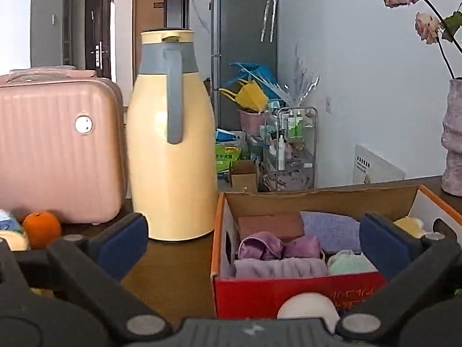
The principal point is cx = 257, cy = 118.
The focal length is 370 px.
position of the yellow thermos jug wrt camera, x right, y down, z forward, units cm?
[-11.8, 3.9, 50.8]

